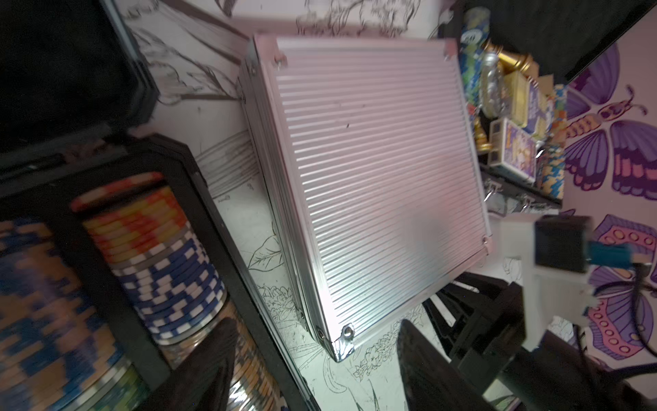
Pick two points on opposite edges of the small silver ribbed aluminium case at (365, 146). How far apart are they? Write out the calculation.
Actual size ≈ 20.0 cm
Edge pixels: (337, 38), (409, 308)
Size in pixels = sqrt((409 - 337)^2 + (308 - 38)^2) = 279 px
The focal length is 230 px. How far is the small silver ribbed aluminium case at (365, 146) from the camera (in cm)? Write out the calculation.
Distance = focal length * actual size / size in pixels = 230 * 20.0 / 279 = 16.5 cm
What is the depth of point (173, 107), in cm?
17.0
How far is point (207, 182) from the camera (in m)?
0.18
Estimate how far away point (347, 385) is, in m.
0.23
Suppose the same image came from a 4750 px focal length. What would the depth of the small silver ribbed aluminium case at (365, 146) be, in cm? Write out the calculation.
Distance = focal length * actual size / size in pixels = 4750 * 20.0 / 279 = 340.5 cm
